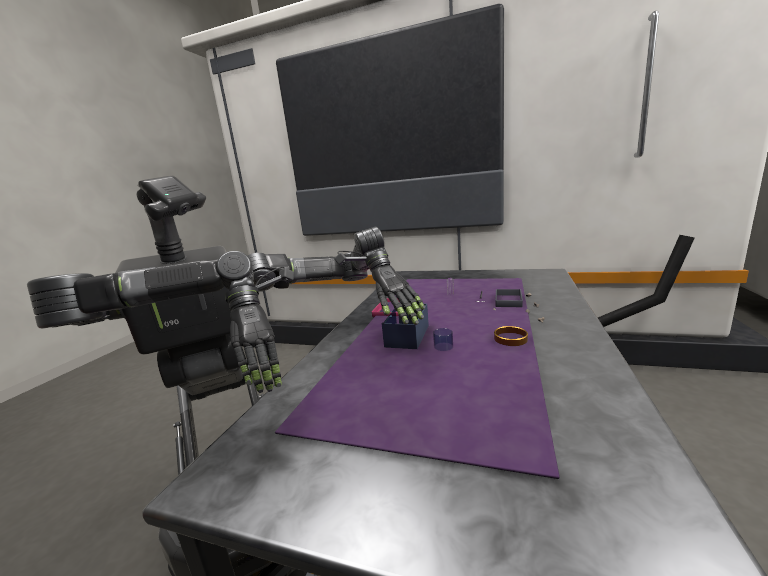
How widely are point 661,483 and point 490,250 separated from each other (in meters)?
1.944

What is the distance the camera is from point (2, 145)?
2.771 m

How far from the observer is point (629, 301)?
2189 mm

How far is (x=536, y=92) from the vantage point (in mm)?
2005

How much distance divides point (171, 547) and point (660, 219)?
107.99 inches

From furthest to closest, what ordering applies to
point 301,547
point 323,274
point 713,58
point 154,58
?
1. point 154,58
2. point 713,58
3. point 323,274
4. point 301,547

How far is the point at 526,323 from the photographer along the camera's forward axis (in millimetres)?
1072

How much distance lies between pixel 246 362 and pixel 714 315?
265.1 cm

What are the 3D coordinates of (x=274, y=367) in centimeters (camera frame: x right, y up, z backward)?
(-21.1, -15.3, -66.6)

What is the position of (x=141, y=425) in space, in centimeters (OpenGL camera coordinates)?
(-150.5, -85.3, -214.6)

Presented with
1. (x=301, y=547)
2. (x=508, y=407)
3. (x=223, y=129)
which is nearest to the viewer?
(x=301, y=547)

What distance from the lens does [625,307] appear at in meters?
2.082

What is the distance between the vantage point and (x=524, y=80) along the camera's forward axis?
200.5 centimetres

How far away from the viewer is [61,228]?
3144 millimetres

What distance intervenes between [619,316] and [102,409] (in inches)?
134.71

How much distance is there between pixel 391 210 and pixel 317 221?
1.961ft

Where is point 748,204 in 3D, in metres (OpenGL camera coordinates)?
(1.968, 0.451, -1.868)

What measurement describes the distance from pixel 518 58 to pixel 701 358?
83.01 inches

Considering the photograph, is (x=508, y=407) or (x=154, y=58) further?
(x=154, y=58)

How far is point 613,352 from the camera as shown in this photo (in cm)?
87.8

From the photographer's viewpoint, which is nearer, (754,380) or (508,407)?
(508,407)

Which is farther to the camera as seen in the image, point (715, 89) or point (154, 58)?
point (154, 58)

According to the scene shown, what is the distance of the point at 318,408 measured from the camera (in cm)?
75.9
